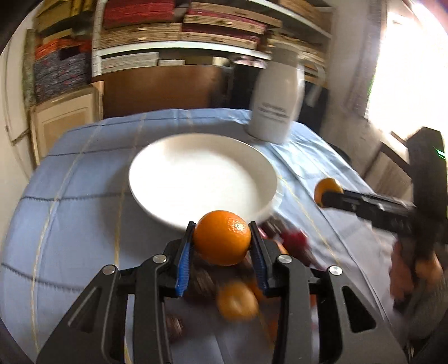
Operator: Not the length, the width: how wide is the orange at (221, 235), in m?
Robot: That'd be about 0.034 m.
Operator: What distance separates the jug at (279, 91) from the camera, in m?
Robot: I'd estimate 0.384 m.
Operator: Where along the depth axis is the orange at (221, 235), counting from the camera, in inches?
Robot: The orange at (221, 235) sits about 3.7 in away.
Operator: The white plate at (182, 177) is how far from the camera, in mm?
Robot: Its depth is about 306 mm.
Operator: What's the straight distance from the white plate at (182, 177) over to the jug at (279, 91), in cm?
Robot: They're about 32.8 cm apart.
